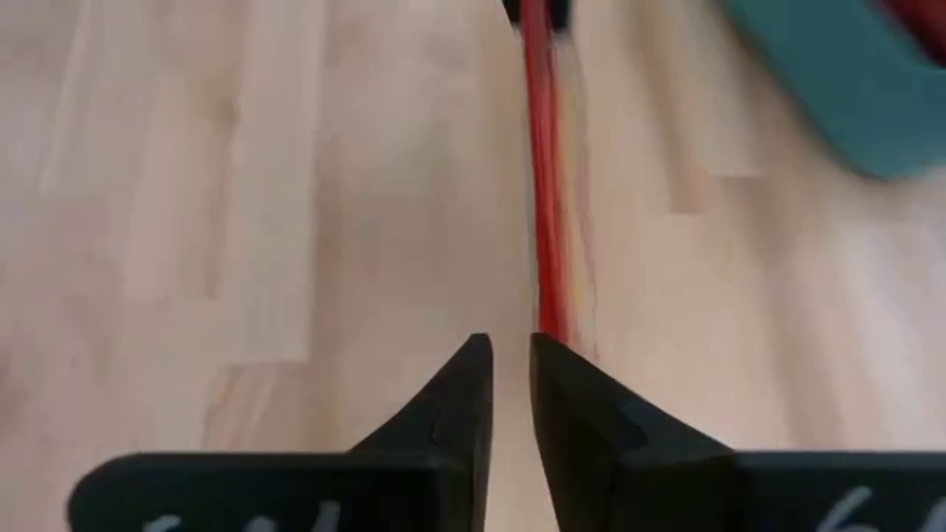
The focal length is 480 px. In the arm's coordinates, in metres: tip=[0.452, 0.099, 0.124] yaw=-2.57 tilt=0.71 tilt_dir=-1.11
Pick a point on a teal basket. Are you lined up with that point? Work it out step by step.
Teal basket: pixel (849, 61)
Spot straight below the gripper: (463, 399)
Gap right in the image ≈ 0.215 m
Gap up in the image ≈ 0.185 m
Image right, in the arm's axes = (cos(yaw), sin(yaw)) = (cos(-2.57), sin(-2.57)) = (-0.841, -0.541)
Image up, in the arm's axes = (-sin(yaw), cos(yaw)) = (0.541, -0.841)
Move = gap right × image right + gap up × image up = 0.215 × (-0.841, -0.541) + 0.185 × (0.541, -0.841) = (-0.081, -0.272) m
Goal = tip + move = (0.452, 0.099) + (-0.081, -0.272) = (0.371, -0.173) m
Distance to move = √((-0.081)² + (-0.272)²) = 0.284 m
Lined up (within 0.02 m)? 0.284 ≥ 0.02, so no
